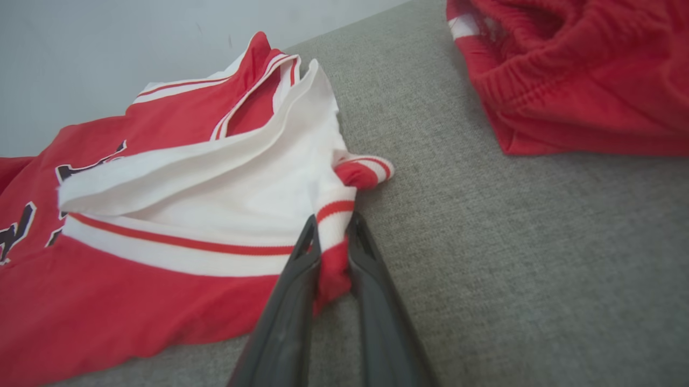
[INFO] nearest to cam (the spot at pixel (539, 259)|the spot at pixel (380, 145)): The spot at pixel (539, 259).
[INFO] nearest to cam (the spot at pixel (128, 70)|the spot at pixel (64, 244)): The spot at pixel (64, 244).
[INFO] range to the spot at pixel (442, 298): 7.8 cm.
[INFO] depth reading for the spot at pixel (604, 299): 6.8 cm.
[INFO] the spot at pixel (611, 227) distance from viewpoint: 7.6 cm.
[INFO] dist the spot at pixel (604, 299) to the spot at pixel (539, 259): 1.8 cm.
